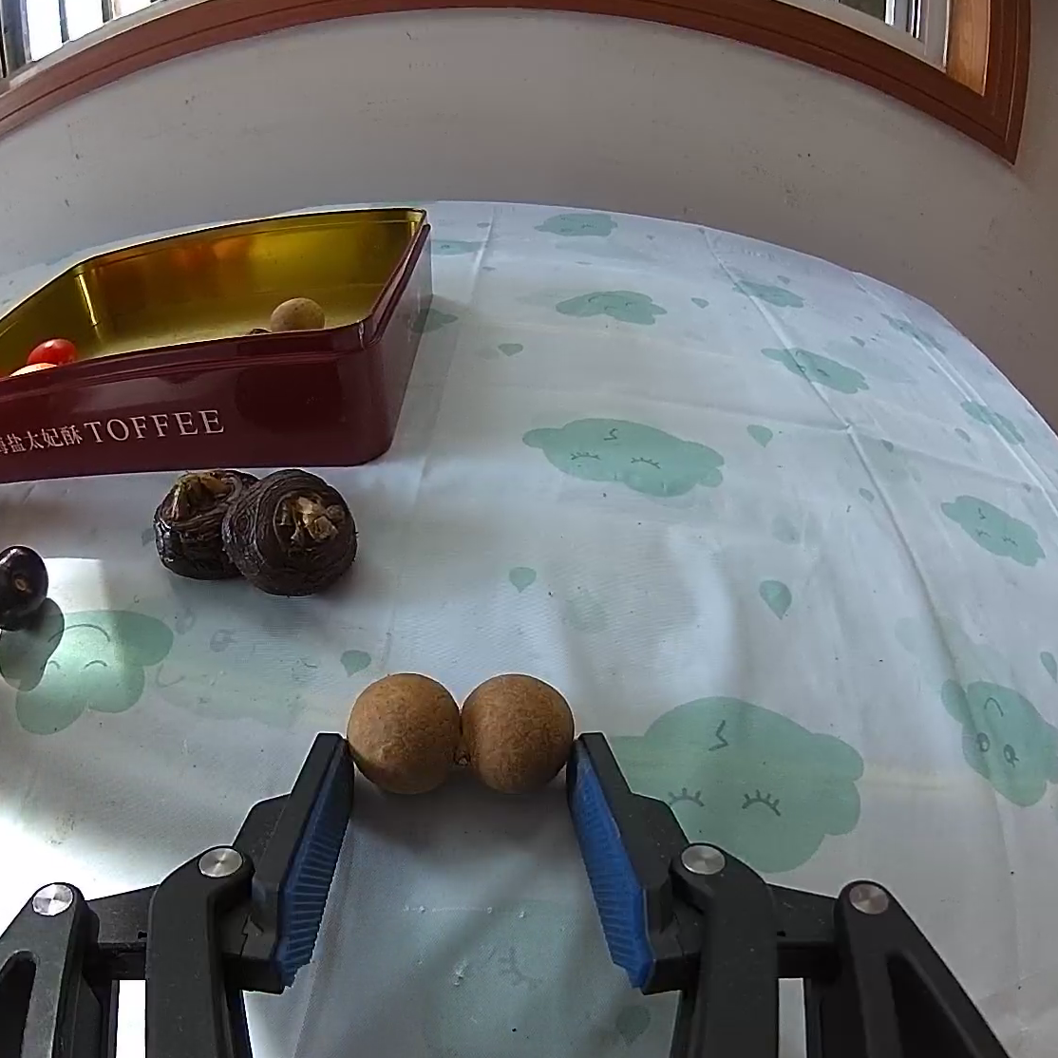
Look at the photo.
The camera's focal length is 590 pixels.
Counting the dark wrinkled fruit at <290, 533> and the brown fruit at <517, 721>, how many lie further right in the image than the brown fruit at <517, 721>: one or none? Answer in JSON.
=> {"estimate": "none"}
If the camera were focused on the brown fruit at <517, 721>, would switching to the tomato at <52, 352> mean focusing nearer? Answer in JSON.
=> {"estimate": "no"}
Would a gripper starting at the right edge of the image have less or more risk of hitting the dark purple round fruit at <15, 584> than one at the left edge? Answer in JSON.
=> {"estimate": "less"}
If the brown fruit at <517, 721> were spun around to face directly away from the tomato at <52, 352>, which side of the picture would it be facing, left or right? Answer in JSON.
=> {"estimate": "right"}
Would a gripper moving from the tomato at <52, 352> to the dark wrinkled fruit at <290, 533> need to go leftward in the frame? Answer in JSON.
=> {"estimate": "no"}
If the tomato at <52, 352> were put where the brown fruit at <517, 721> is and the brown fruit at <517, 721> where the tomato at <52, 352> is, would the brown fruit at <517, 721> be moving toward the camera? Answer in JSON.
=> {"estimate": "no"}
